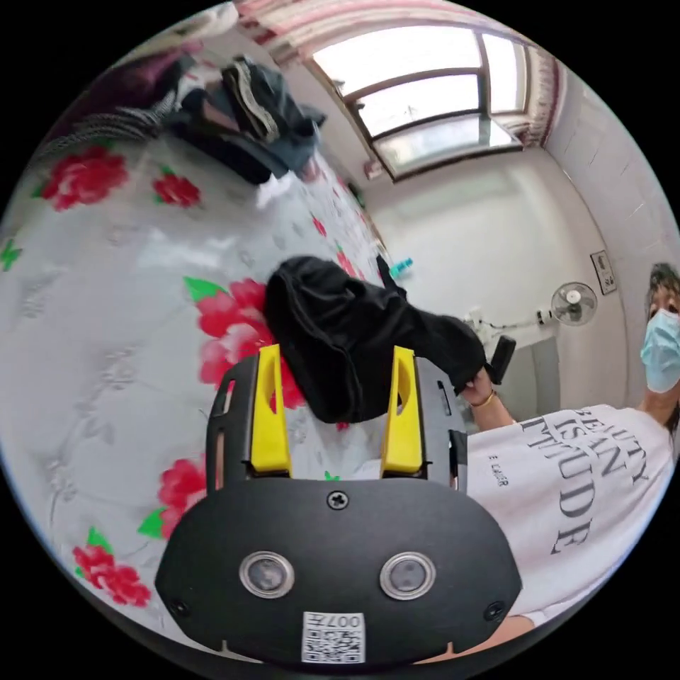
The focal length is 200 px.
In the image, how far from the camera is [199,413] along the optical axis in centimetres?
18.7

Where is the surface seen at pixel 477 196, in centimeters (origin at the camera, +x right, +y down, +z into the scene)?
(152.4, -170.6, 156.7)

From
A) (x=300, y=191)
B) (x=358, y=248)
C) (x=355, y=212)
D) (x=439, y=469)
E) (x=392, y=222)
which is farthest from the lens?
(x=392, y=222)

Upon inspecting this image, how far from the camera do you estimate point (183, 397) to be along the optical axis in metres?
0.176

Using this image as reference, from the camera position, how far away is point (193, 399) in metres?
0.186

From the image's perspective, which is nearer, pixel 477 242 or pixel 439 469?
pixel 439 469

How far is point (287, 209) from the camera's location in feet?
1.636

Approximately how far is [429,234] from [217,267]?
7.481 feet

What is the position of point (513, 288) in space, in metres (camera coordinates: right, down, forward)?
(1.767, -0.606, 1.570)

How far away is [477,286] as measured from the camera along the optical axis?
1.747 m

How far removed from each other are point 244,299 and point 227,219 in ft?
0.563

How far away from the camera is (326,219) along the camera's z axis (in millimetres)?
778

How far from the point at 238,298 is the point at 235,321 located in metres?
0.040

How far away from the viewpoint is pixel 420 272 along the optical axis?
198.8 cm

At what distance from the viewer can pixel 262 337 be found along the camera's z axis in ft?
0.988

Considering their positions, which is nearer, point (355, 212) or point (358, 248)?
point (358, 248)

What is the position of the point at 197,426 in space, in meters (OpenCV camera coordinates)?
(-0.165, 0.089, 0.180)

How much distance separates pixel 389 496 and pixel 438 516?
0.016 meters

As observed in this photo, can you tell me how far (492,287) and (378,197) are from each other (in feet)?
5.560

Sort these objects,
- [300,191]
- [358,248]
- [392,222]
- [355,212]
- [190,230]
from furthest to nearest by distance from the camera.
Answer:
[392,222], [355,212], [358,248], [300,191], [190,230]

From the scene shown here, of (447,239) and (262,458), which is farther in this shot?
(447,239)

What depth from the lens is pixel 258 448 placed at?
0.214 feet
